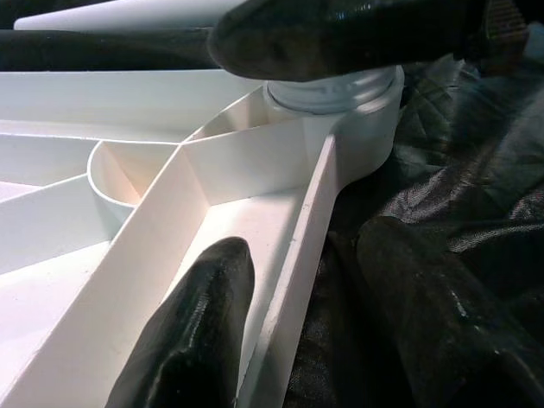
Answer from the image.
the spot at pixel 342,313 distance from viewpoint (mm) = 108
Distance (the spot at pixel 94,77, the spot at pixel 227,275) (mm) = 168
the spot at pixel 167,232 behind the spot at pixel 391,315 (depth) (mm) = 57
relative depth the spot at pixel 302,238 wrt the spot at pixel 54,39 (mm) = -137
